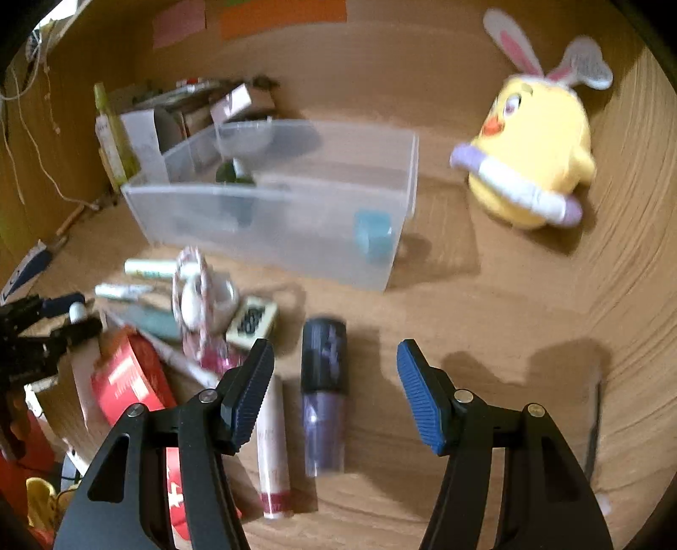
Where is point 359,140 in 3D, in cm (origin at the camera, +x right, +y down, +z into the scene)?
(2.7, -15.2, 25.1)

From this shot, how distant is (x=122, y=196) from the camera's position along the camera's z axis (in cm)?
33.3

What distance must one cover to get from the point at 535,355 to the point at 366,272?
0.483 ft

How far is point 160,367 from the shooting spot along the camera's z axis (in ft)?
0.433

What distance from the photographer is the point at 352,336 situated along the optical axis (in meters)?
0.169

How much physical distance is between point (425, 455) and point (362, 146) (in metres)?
0.280

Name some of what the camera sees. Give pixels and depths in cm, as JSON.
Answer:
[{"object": "teal roll", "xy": [372, 237], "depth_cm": 15.4}]

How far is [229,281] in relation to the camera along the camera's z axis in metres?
0.173

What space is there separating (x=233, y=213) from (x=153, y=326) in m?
0.102

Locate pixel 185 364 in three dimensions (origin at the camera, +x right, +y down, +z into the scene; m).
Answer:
(-0.093, 0.053, 0.141)

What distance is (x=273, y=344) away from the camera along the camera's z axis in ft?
0.543

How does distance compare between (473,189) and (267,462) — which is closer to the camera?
(267,462)

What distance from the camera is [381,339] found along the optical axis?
0.546 ft

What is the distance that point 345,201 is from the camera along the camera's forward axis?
0.139 metres

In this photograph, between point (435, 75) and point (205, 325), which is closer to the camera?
point (205, 325)

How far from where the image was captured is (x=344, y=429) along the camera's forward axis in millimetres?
118

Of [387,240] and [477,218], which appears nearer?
[387,240]

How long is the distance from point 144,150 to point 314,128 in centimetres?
27.4
